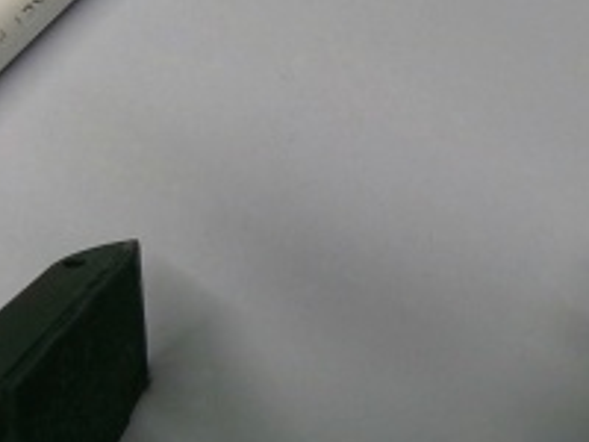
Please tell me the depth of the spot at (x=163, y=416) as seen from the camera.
4.0 inches.
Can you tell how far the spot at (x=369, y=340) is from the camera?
4.2 inches.
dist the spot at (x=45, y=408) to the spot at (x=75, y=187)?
2.6 inches.
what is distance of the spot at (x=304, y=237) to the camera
4.5 inches.
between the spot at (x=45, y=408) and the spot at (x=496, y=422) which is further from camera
The spot at (x=496, y=422).
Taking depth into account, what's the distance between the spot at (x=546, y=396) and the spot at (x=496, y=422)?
0.4 inches.
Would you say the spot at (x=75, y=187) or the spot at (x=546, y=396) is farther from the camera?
The spot at (x=75, y=187).
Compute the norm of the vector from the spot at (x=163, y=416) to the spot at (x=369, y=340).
1.4 inches.
